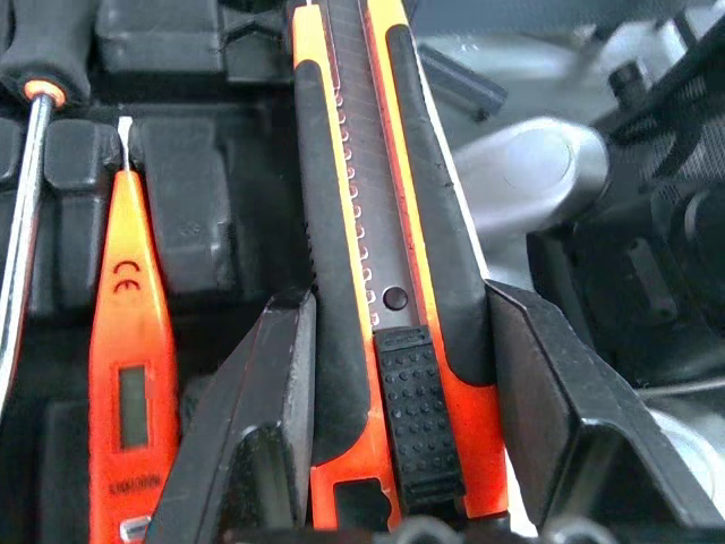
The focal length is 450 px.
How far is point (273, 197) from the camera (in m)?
0.12
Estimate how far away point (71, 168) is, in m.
0.11
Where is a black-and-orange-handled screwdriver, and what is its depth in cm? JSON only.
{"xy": [43, 61], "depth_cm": 11.3}
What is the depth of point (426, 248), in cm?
9.9
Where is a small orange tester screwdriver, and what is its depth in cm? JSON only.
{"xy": [131, 365], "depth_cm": 9.2}
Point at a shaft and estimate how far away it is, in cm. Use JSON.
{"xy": [20, 248], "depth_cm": 9.7}
